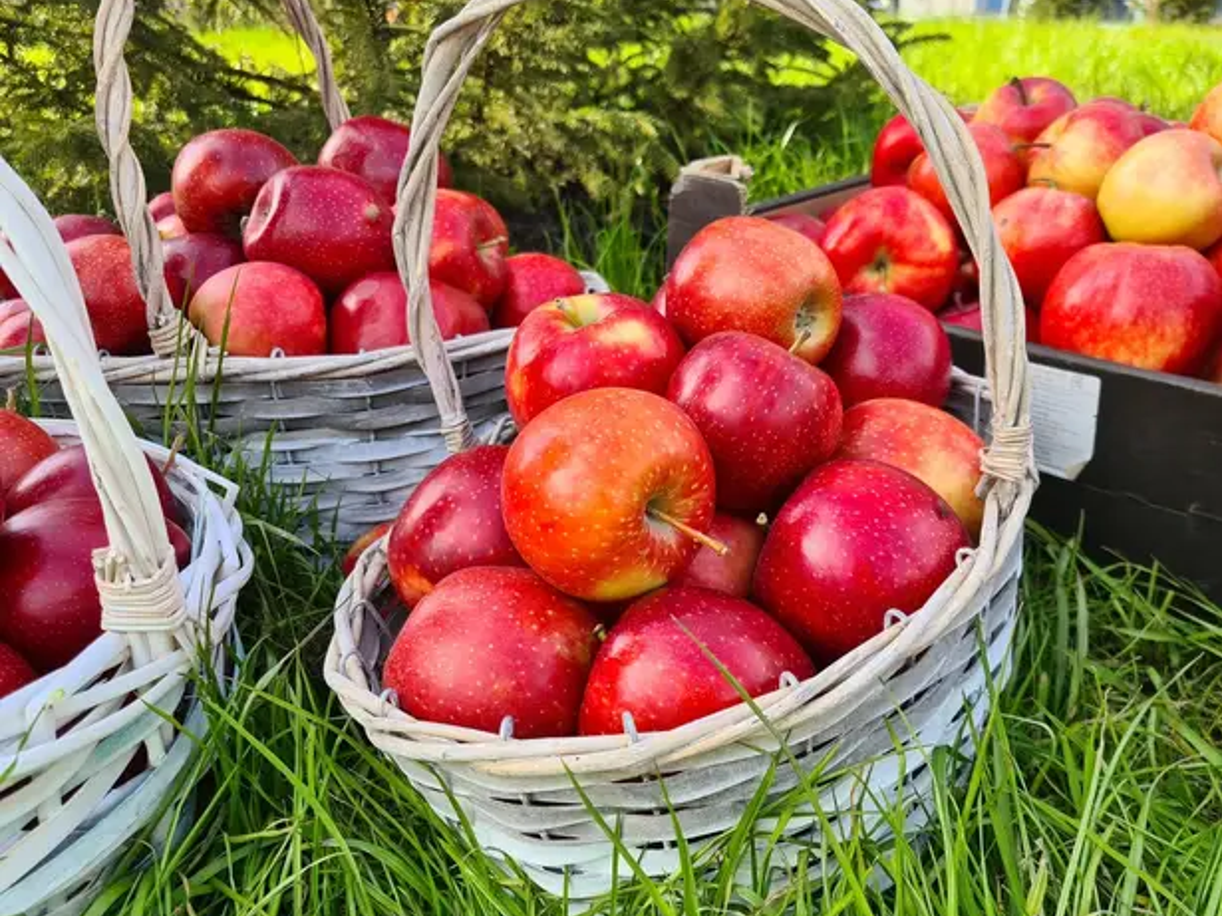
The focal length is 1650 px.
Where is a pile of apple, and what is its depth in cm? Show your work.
Location: (686, 497)
Endpoints: (388, 682), (942, 342)
Span in pixels = √((942 - 388)² + (682 - 342)²) = 650 px
Real span ≈ 24.1 cm
Distance = focal length × real span / span in pixels = 1650 × 24.1 / 650 = 61.2 cm
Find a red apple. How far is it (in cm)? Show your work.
Location: (682, 662)
Endpoints: (587, 690), (789, 634)
Span in pixels = √((789 - 587)² + (690 - 634)²) = 210 px
Real span ≈ 7.3 cm
Distance = focal length × real span / span in pixels = 1650 × 7.3 / 210 = 57.4 cm
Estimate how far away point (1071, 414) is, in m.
0.80
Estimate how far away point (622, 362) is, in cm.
65.3
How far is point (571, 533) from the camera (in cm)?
57.8
